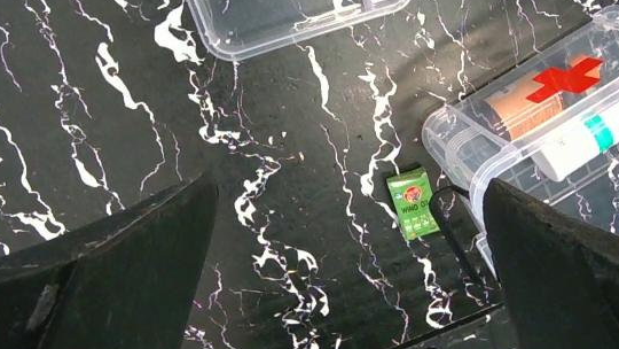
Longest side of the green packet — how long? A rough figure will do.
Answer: 0.06m
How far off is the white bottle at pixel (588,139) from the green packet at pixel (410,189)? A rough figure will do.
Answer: 0.15m
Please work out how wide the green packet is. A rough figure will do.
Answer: 0.03m
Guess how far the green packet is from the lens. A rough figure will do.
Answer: 0.38m
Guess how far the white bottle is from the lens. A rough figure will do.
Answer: 0.37m
